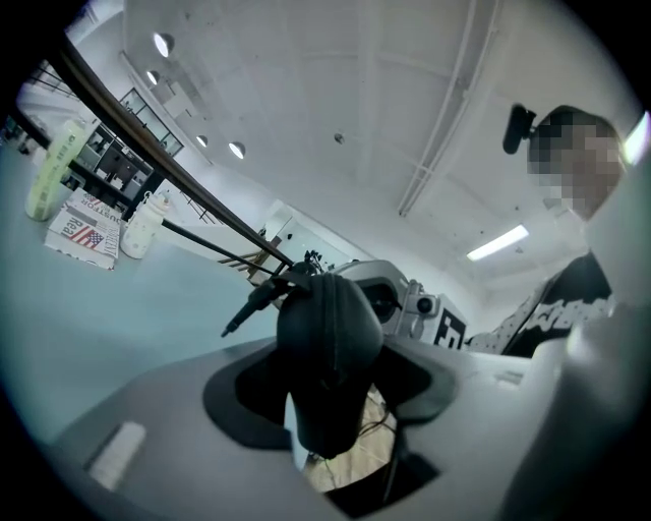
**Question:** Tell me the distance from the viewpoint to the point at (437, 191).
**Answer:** 8 feet

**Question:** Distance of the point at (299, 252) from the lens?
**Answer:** 18 feet

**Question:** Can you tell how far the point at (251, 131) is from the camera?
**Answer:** 12 feet

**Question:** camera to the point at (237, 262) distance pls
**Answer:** 10 feet

